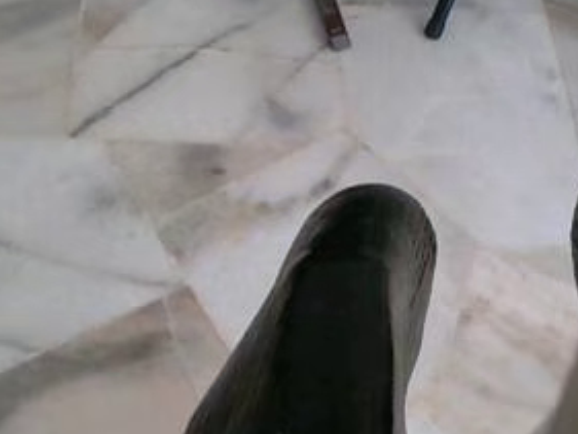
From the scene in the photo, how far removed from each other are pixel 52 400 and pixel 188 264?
18.2 cm

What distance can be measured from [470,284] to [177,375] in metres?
0.322

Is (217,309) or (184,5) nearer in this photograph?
(217,309)

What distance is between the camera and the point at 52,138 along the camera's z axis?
3.013 ft

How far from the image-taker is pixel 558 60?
109.7cm

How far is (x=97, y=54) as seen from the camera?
990 millimetres

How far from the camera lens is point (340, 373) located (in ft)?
0.228

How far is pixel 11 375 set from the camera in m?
0.778

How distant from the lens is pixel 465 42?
109.0cm

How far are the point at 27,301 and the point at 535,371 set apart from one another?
0.508 meters

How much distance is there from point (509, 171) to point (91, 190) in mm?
477

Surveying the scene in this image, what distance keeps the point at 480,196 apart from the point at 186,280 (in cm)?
35.2

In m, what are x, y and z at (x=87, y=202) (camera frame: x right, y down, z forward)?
(-0.206, -0.016, 0.882)

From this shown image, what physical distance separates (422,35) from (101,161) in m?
0.451

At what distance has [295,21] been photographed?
1.065 metres

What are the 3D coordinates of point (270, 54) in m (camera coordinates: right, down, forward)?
(-0.021, -0.201, 1.028)

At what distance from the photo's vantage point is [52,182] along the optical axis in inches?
35.06

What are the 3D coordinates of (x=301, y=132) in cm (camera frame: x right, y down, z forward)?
(1.6, -9.9, 96.8)

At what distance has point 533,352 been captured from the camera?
857mm
